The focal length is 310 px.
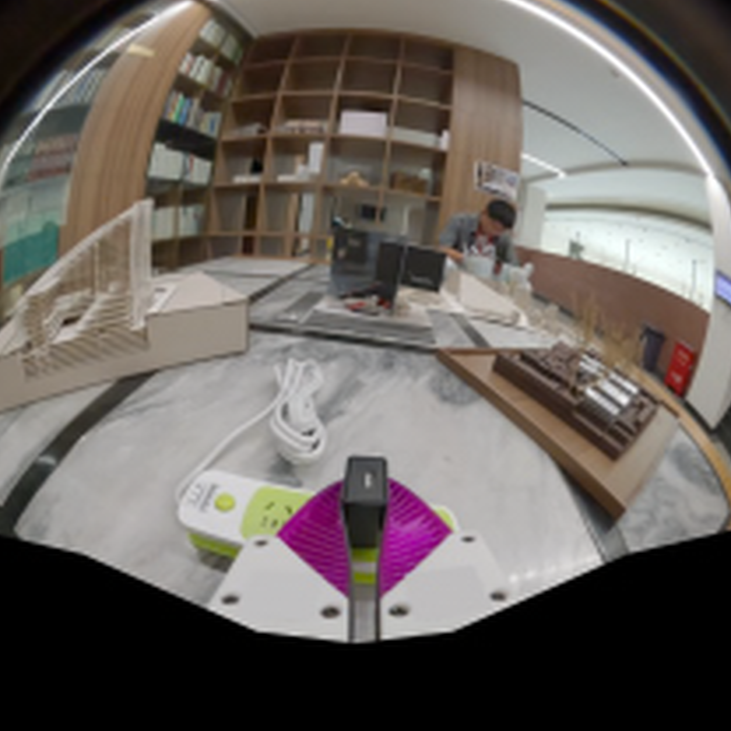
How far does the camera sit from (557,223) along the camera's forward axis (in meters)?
6.10

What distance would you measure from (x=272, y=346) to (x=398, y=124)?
3.41 m

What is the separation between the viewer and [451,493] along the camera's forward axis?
0.27m

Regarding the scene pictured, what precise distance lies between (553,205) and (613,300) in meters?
3.21

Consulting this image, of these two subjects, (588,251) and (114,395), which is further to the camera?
(588,251)

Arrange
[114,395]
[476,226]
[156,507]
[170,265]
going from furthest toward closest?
[170,265], [476,226], [114,395], [156,507]

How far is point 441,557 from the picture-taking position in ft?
0.28

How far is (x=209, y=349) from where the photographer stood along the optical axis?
1.414 ft

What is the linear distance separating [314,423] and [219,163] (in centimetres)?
325.1

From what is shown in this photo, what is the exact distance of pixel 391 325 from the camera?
2.289ft

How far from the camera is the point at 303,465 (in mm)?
274

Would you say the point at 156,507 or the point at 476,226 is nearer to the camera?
the point at 156,507

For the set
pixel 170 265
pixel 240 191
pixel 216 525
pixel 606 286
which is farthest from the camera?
pixel 606 286

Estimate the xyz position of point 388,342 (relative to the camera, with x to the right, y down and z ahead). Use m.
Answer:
(0.045, -0.045, 0.602)

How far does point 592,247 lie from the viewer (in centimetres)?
525.4

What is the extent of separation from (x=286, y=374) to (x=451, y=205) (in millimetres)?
2676

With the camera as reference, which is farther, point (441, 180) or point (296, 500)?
point (441, 180)

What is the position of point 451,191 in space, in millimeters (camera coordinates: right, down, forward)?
(788, -1564, 2378)

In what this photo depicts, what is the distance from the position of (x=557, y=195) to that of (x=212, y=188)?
7347 mm

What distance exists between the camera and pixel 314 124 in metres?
2.24

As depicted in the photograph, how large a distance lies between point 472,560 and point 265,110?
3753 mm

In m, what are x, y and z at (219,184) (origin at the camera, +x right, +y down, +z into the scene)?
(-1.446, -1.820, 2.429)

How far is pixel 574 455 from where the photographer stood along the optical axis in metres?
0.32
